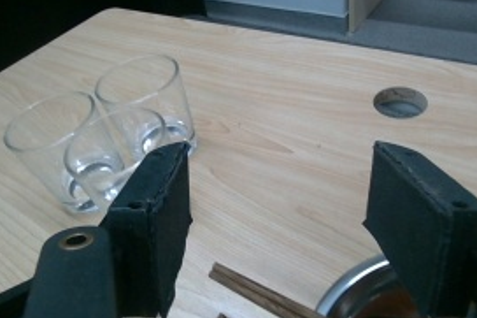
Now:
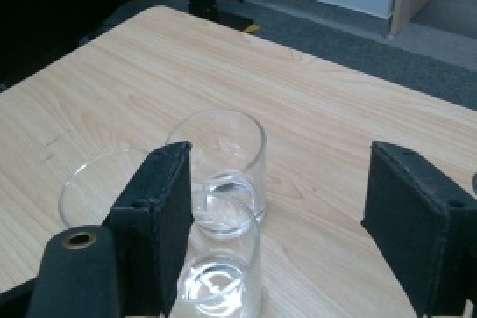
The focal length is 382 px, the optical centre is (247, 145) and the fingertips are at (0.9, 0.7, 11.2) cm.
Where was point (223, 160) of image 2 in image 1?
[155, 112]
